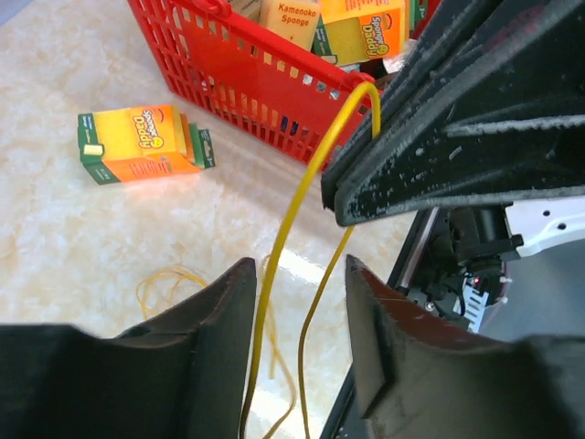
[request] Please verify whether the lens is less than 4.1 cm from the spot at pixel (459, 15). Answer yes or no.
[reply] No
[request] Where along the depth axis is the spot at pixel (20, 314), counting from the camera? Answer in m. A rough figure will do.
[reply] 0.42 m
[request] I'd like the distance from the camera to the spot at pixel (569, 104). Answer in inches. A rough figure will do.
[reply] 4 in
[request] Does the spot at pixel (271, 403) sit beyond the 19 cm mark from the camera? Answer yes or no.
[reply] Yes
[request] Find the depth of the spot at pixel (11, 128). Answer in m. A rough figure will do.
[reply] 0.49 m
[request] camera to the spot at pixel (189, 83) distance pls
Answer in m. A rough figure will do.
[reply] 0.49 m
